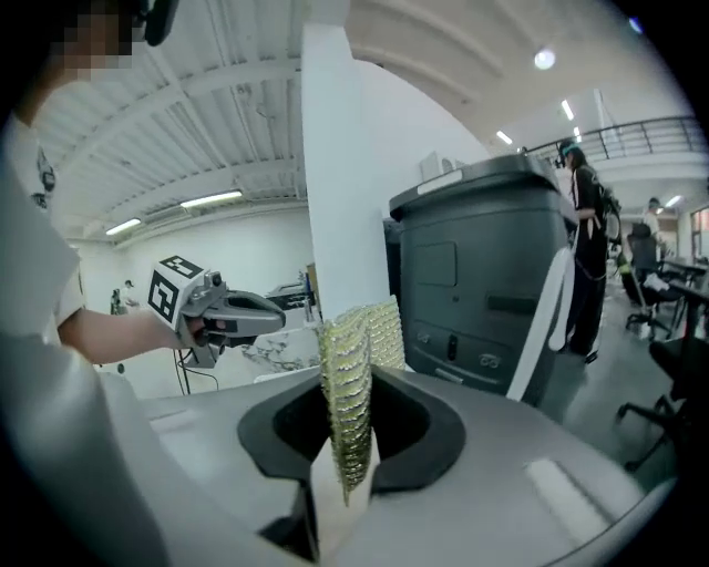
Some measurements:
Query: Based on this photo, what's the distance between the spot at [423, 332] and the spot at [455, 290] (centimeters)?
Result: 19.8 centimeters.
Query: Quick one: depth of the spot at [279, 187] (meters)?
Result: 2.928 meters.
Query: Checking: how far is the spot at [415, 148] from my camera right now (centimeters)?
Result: 155.6 centimeters.
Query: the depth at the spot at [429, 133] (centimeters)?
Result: 159.3 centimeters.
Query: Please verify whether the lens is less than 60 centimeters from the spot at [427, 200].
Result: Yes.
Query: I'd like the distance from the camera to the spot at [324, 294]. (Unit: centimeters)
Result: 70.7 centimeters.
